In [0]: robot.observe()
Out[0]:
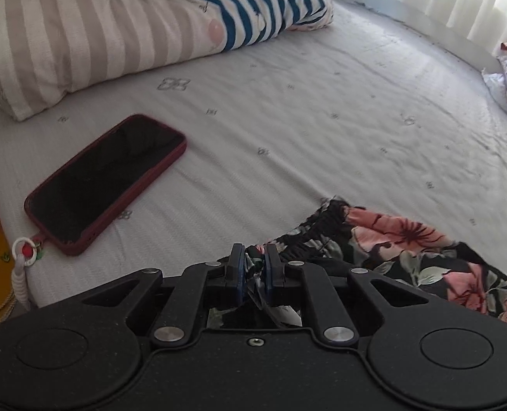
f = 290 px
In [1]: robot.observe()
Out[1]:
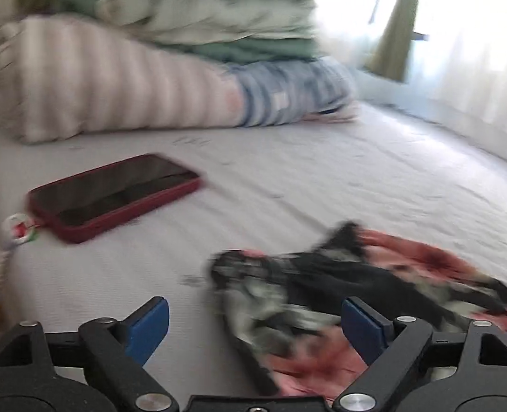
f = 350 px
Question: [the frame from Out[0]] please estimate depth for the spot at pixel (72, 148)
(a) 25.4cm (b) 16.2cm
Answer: a

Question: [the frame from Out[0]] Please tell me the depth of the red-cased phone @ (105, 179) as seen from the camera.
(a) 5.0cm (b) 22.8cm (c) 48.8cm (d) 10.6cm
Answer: b

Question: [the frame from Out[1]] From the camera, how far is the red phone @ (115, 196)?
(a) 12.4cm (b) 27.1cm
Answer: b

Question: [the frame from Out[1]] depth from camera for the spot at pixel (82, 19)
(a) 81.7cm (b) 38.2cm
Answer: b

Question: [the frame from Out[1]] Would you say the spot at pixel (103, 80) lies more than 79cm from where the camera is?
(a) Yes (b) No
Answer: b

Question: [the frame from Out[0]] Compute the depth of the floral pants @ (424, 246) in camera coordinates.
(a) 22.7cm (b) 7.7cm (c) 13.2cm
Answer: a

